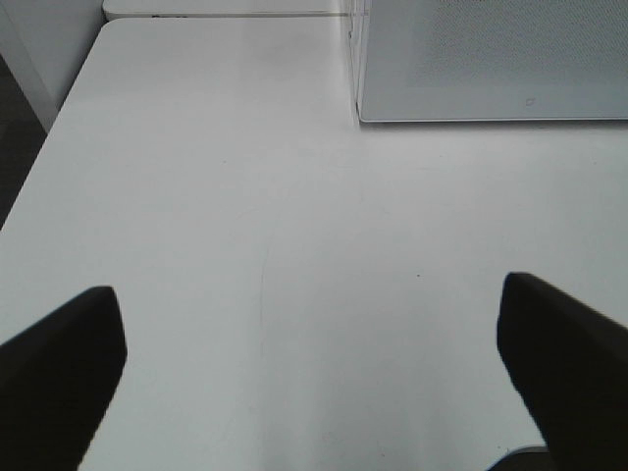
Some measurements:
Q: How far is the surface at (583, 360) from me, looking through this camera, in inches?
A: approx. 3.6 in
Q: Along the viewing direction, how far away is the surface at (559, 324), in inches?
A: approx. 3.8 in
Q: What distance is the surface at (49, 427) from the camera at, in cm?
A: approx. 9.0 cm
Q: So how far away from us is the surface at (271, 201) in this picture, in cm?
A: approx. 48.1 cm
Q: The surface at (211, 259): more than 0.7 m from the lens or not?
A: no
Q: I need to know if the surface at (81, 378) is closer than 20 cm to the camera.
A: yes
